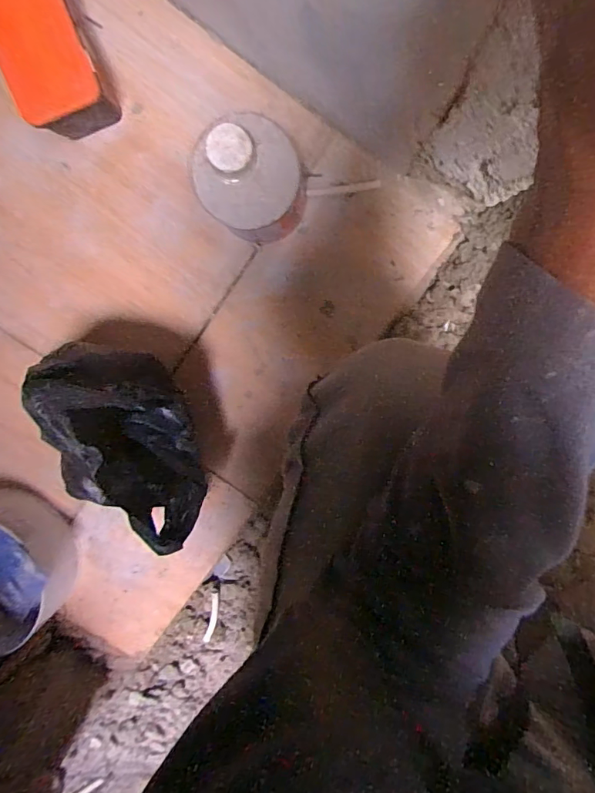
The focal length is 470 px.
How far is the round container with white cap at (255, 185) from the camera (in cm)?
45.2
